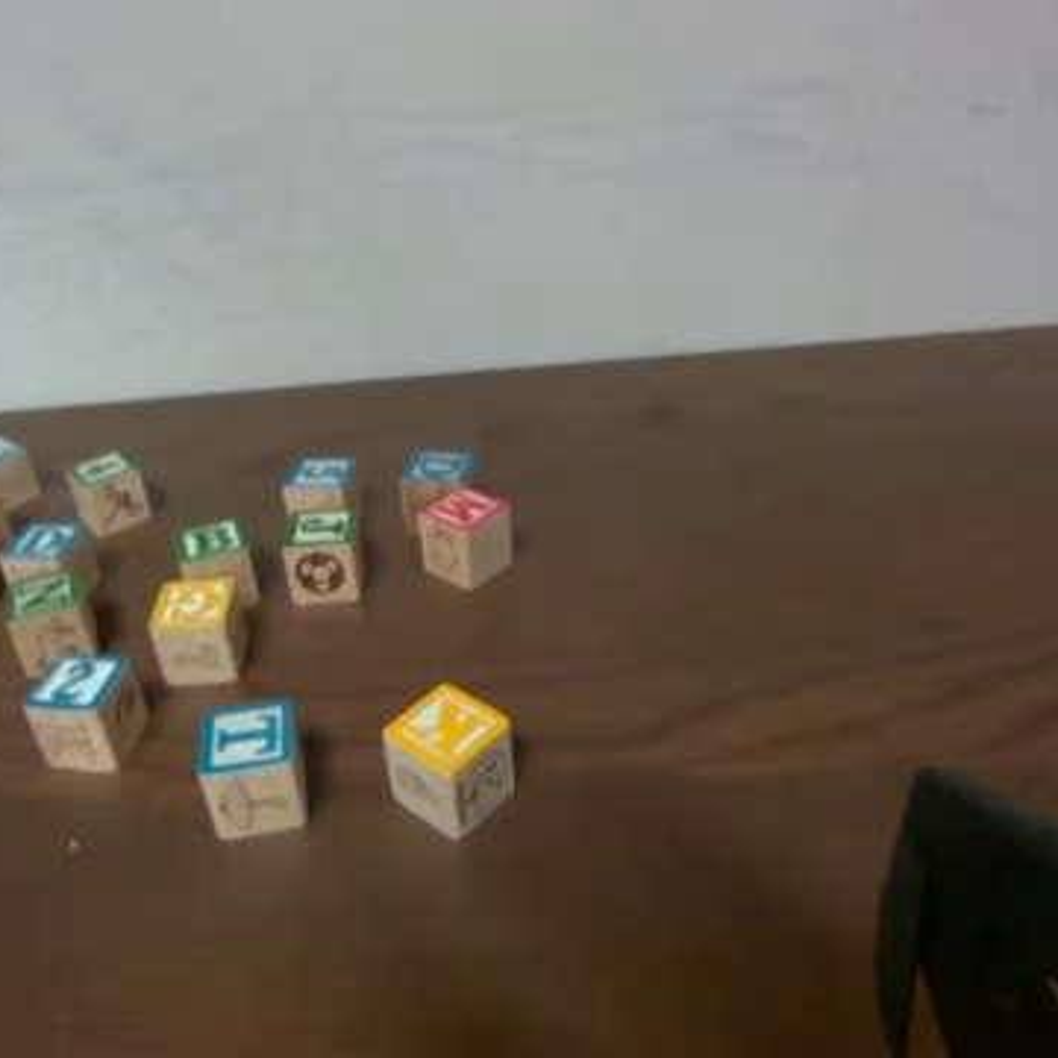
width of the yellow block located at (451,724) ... 2.8 cm
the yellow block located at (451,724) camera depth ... 30.1 cm
